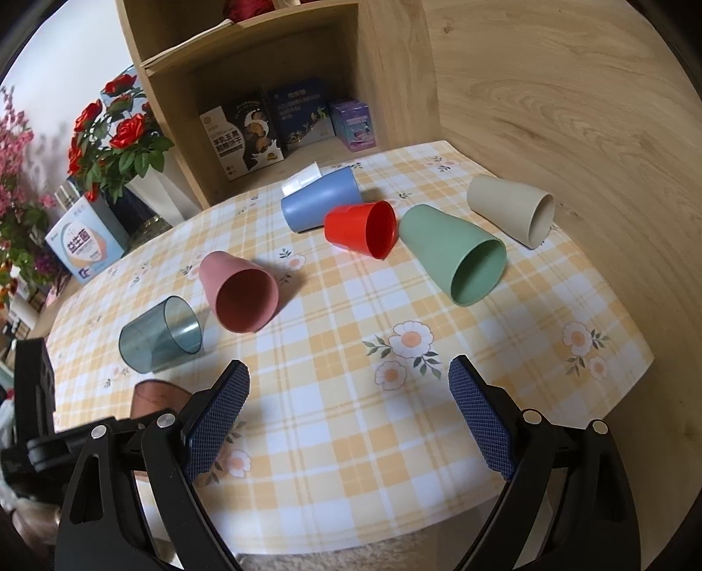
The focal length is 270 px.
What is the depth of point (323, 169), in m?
0.517
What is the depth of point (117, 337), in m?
0.329
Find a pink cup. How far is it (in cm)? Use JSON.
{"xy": [240, 290], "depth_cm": 31.0}
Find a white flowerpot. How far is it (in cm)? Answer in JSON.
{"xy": [166, 193], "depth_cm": 47.3}
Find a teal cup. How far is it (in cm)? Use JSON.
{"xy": [461, 256], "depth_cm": 20.2}
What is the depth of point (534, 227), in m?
0.266
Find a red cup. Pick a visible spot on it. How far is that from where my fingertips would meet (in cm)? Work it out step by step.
Where the fingertips would meet: at (349, 366), depth: about 12.9 cm
Red cup: at (364, 229), depth: about 27.1 cm
Forward = object depth - fingertip depth = 27.1 - 12.9 = 14.2 cm
Right of the fingertips: about 1.7 cm
Down from the fingertips: about -10.0 cm
Distance = sqrt(forward^2 + right^2 + down^2) = sqrt(14.2^2 + 1.7^2 + (-10.0)^2) = 17.5 cm
